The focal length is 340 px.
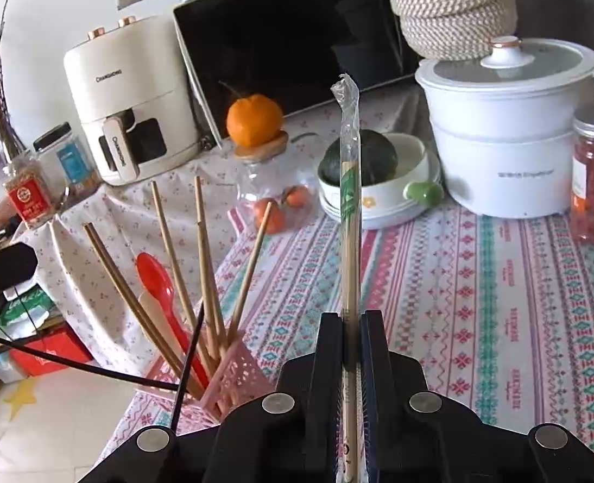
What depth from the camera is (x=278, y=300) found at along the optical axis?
19.30 inches

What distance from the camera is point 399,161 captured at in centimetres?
52.9

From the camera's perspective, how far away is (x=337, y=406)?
82 mm

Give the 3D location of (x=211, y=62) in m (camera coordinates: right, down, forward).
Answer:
(-0.146, -0.287, 0.600)

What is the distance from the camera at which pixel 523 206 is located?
42.0 centimetres

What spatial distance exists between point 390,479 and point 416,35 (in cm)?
52.3

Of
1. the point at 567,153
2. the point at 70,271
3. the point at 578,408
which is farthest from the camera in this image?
the point at 70,271

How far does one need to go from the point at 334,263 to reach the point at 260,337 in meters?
0.137

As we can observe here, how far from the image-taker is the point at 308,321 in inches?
17.55

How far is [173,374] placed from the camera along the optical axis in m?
0.326

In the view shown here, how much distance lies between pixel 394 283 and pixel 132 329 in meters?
0.587

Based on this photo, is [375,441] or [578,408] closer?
[375,441]

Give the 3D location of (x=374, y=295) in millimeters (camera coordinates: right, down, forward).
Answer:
(86, 61, 442)

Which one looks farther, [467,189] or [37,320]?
[37,320]

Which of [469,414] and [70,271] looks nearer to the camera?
[469,414]

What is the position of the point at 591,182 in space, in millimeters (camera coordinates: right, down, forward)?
(299, -57, 327)

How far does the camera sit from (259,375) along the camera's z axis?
13.40 inches

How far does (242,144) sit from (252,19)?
0.215 m

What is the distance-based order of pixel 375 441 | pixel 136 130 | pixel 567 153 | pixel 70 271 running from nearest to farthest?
1. pixel 375 441
2. pixel 567 153
3. pixel 136 130
4. pixel 70 271

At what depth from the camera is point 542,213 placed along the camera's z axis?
0.416 meters

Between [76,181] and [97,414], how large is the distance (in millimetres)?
555

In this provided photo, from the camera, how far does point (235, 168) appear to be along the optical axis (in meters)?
0.749

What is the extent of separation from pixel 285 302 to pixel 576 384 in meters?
0.331
